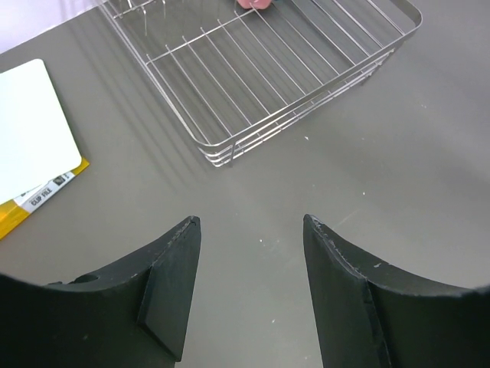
the dish rack at <239, 73> forward separation from the fingertips along the approach axis - 34 centimeters
the dish rack at <239, 73> horizontal offset from tool tip - left by 2 centimeters
